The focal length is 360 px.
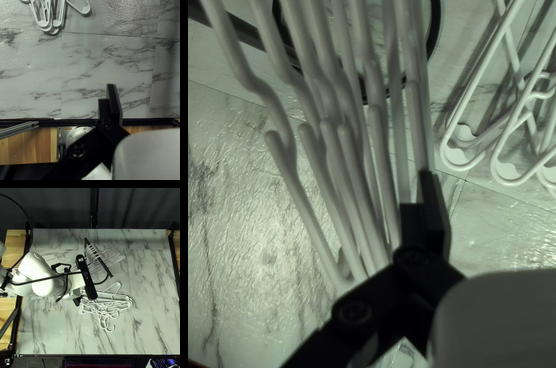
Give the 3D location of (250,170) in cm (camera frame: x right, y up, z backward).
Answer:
(-12.7, 1.4, -39.7)

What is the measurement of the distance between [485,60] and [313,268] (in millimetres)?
264

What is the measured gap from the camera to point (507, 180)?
318 mm

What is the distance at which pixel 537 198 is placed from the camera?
13.57 inches

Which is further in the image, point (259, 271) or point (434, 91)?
point (259, 271)

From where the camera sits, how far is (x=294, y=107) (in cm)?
37.8

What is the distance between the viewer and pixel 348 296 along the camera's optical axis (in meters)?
0.099

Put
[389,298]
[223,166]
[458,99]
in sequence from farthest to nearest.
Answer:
[223,166]
[458,99]
[389,298]

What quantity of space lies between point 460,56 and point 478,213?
0.485 ft

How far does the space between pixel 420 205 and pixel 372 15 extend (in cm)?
27.5

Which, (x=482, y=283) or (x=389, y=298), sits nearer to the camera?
(x=482, y=283)

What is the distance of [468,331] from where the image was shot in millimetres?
70

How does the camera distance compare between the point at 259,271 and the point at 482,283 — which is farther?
the point at 259,271

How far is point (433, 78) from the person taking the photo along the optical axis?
350 millimetres

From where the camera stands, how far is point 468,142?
1.134 ft

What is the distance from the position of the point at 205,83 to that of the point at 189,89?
0.019m

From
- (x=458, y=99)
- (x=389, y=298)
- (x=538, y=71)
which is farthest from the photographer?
(x=458, y=99)

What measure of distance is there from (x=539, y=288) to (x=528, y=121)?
28.6cm

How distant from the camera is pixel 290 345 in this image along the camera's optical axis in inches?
16.36

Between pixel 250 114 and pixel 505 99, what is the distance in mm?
251

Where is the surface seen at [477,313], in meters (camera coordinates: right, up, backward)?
(0.021, -0.026, -0.073)

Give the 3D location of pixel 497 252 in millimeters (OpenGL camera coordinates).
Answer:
(122, -66, -358)

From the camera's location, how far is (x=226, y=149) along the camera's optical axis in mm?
399
